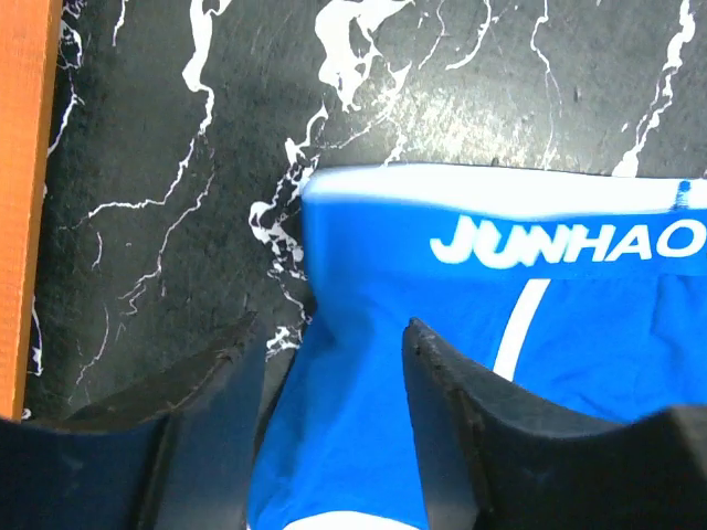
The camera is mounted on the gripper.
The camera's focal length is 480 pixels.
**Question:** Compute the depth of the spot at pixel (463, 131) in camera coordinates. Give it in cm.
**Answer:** 19.4

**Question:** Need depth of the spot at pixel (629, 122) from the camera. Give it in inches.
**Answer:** 7.7

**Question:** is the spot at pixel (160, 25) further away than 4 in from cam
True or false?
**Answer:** True

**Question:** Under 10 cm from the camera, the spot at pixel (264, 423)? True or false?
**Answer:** False

